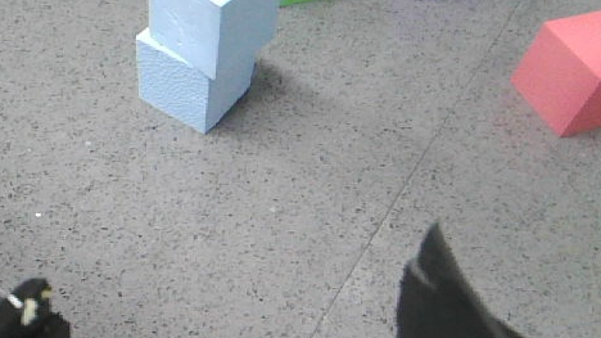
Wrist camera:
Query: How far is the block at 572,76 from the end of the gripper fingers in meters?
Result: 0.420
